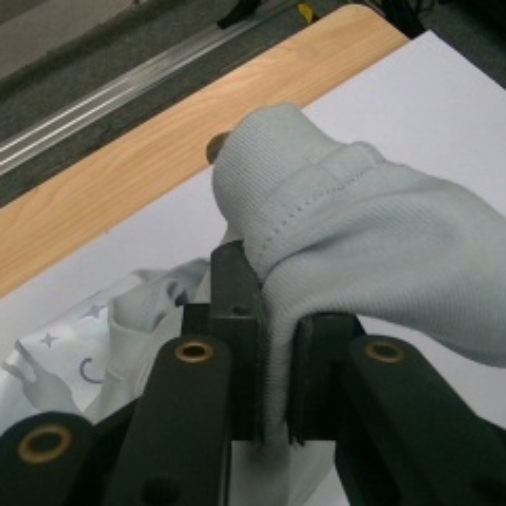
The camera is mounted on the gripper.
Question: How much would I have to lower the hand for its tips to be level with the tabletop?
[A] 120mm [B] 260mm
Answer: B

